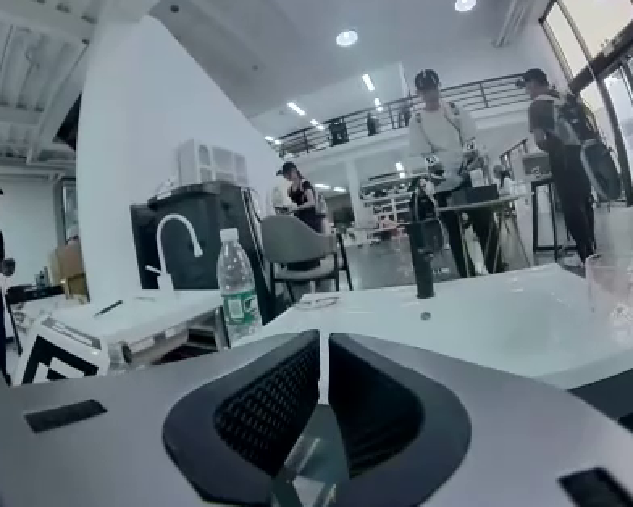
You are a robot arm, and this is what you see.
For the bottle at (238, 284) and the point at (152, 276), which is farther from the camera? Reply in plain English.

As for the bottle at (238, 284) and the point at (152, 276), the farther away is the point at (152, 276).

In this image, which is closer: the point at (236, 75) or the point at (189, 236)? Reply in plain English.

Between the point at (236, 75) and the point at (189, 236), the one closer to the camera is the point at (189, 236).

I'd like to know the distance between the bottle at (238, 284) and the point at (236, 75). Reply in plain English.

As the crow flies, the bottle at (238, 284) to the point at (236, 75) is 6.71 m.

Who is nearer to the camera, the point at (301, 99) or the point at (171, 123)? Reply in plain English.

Comparing the point at (301, 99) and the point at (171, 123), the smaller distance from the camera belongs to the point at (171, 123).

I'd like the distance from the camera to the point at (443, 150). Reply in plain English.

The distance from the camera to the point at (443, 150) is 1.40 m.

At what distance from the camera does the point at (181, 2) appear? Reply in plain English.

Along the camera's viewing axis, the point at (181, 2) is 2.90 m out.

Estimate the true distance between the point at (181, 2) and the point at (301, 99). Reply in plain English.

The Euclidean distance from the point at (181, 2) to the point at (301, 99) measures 3.70 m.

